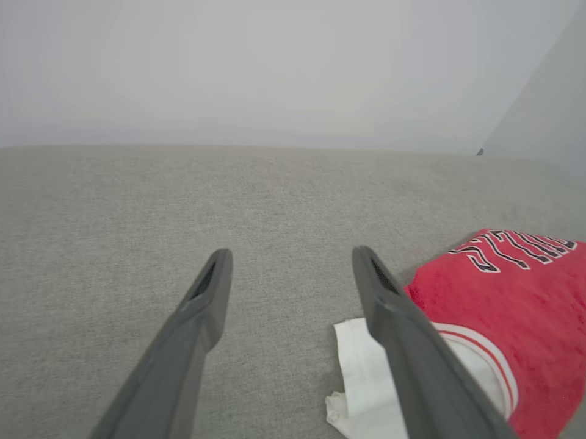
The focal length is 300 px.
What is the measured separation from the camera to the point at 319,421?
0.622 ft

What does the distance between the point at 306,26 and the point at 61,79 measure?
35.4 cm

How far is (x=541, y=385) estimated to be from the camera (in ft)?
0.63

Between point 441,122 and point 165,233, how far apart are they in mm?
636

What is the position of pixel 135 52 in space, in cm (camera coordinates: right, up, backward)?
(-21.5, 22.9, -39.6)

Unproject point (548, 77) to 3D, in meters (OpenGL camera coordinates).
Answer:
(0.629, 0.350, -0.700)

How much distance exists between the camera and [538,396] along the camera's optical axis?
0.19m

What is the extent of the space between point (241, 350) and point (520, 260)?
0.816 ft

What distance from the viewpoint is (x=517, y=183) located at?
0.44 meters

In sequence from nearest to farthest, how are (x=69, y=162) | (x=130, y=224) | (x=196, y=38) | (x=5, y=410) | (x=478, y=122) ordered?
(x=5, y=410), (x=130, y=224), (x=69, y=162), (x=196, y=38), (x=478, y=122)

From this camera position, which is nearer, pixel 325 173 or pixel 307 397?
pixel 307 397

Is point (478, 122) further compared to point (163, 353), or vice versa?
point (478, 122)

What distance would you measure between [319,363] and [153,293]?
132mm

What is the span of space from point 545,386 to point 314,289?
0.554ft

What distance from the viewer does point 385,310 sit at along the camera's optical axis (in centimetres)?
7.5

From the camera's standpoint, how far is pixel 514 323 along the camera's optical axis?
0.699 feet

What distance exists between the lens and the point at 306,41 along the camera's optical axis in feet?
1.48

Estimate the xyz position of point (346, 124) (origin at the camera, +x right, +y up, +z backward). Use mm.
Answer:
(105, 189, -590)

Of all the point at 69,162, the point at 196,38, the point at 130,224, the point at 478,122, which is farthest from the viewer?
the point at 478,122

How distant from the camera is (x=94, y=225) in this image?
0.867 feet

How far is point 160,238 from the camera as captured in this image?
26.4 cm

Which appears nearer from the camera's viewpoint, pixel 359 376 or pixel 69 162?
pixel 359 376

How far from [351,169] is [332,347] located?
0.768 feet
